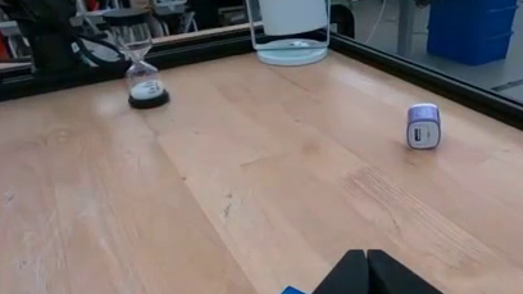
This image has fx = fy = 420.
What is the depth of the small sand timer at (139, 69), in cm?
42.8
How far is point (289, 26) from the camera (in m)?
0.569
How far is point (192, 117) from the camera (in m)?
0.450
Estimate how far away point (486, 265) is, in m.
0.257
